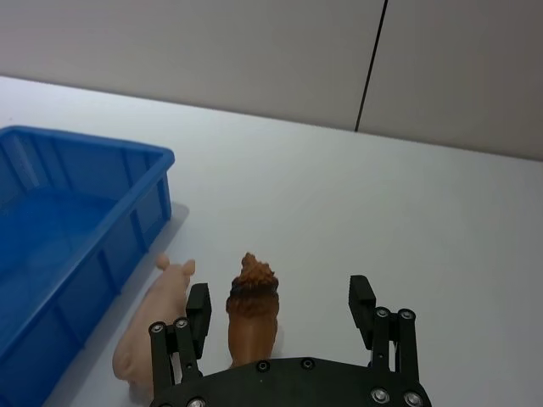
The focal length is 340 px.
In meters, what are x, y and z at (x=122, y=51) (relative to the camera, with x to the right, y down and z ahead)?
(-0.239, -0.247, 0.536)

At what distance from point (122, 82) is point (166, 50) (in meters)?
0.109

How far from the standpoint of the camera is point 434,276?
12.33 inches

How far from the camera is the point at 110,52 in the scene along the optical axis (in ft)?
1.776

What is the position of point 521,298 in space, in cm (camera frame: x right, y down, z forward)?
(22.6, 8.6, 29.8)

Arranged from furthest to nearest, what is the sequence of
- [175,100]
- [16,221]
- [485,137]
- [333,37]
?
[175,100] → [485,137] → [333,37] → [16,221]

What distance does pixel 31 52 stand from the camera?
56.9cm

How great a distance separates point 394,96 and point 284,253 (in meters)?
0.313

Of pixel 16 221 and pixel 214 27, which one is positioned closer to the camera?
pixel 16 221

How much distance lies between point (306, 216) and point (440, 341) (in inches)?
6.77

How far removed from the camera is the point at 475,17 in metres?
0.408

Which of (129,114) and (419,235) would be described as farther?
(129,114)

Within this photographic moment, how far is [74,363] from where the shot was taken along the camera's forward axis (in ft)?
0.742

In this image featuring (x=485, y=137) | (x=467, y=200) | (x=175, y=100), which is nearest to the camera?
(x=467, y=200)

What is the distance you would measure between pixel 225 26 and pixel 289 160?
0.728ft

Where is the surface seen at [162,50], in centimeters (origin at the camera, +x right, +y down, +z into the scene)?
(-17.0, -24.2, 52.2)

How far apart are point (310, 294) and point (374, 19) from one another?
0.369 meters

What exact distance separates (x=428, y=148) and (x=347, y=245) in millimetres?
257

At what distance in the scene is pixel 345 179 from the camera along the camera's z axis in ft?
1.407

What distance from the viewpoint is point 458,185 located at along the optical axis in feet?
1.422

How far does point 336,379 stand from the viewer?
0.104m

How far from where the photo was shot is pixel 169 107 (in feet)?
1.809

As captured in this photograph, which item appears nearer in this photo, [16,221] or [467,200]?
[16,221]
